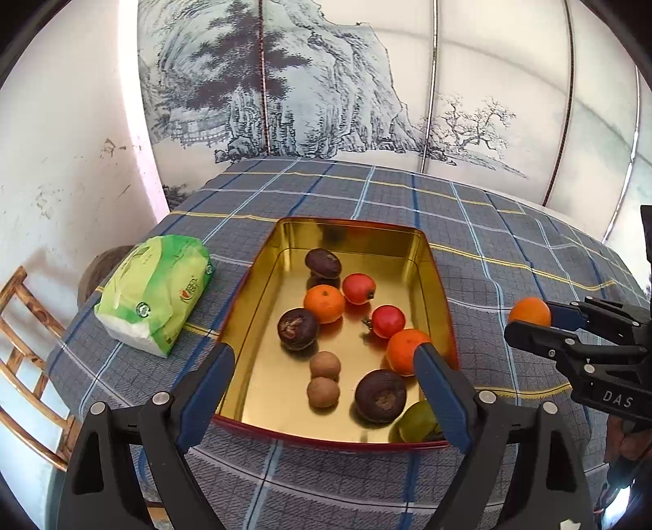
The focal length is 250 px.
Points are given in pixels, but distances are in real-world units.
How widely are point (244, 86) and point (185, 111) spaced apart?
0.235 m

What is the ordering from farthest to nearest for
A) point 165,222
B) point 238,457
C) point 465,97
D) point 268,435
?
point 465,97, point 165,222, point 238,457, point 268,435

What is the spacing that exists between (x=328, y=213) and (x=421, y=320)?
238 mm

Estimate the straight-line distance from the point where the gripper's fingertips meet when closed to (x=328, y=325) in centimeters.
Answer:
10.8

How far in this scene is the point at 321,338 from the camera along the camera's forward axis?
227mm

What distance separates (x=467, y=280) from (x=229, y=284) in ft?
0.969

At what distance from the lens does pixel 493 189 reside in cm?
65.5

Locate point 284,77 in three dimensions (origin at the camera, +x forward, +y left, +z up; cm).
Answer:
(54.4, 11.5, 57.1)

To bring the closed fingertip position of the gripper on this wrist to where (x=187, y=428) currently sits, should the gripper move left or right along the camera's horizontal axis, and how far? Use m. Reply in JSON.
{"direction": "left", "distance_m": 0.042}

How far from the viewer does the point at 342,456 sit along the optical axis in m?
0.149

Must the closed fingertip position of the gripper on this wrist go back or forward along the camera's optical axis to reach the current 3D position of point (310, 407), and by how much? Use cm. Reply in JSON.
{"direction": "forward", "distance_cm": 4.8}

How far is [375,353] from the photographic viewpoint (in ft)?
0.707

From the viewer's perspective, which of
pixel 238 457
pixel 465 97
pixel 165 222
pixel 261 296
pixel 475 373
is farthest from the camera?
pixel 465 97

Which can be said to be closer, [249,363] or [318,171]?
[249,363]

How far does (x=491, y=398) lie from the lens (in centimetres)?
6.4

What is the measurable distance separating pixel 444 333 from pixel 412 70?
0.710 meters

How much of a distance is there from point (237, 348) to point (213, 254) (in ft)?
0.556

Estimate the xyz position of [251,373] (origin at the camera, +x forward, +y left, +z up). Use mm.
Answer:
(199, 63, -83)

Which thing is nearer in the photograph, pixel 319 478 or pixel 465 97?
pixel 319 478

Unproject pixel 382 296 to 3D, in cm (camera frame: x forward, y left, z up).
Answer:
(26.6, -6.3, -2.1)

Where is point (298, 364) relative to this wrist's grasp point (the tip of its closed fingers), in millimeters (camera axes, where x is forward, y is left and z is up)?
(76, 22, -41)

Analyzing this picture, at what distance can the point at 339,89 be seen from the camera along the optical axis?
1.849 ft

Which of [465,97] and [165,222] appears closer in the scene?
[165,222]

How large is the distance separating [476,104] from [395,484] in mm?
855

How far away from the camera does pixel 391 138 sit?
65.1cm

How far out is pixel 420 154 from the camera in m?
0.668

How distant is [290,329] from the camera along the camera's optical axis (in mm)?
205
